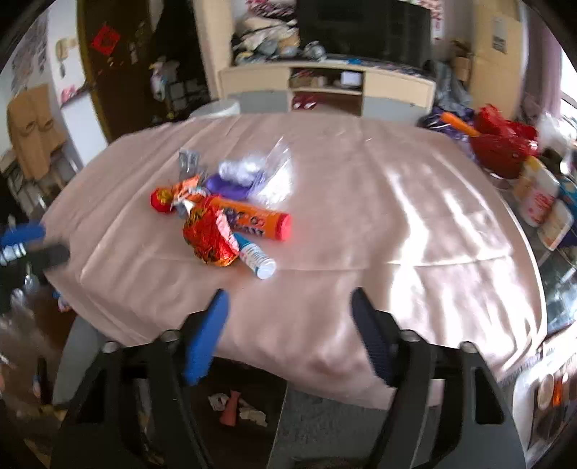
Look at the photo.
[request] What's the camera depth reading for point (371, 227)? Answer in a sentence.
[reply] The camera sees point (371, 227) at a depth of 0.223 metres.
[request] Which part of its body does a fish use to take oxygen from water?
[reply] Its gills.
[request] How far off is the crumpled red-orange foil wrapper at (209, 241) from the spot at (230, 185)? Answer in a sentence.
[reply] The crumpled red-orange foil wrapper at (209, 241) lies at a distance from the spot at (230, 185) of about 0.099 metres.
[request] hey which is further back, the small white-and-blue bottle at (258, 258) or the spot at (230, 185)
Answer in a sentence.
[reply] Of the two, the small white-and-blue bottle at (258, 258) and the spot at (230, 185), the farther is the spot at (230, 185).
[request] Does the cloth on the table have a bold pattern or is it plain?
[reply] The cloth on the table is plain, with a slight sheen.
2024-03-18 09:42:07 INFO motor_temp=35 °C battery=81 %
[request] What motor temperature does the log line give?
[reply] The log line gives a motor temperature of 35 °C.
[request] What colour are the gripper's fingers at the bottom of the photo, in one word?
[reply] Black.
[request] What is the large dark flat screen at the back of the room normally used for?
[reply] It is normally used for watching programmes or showing pictures.
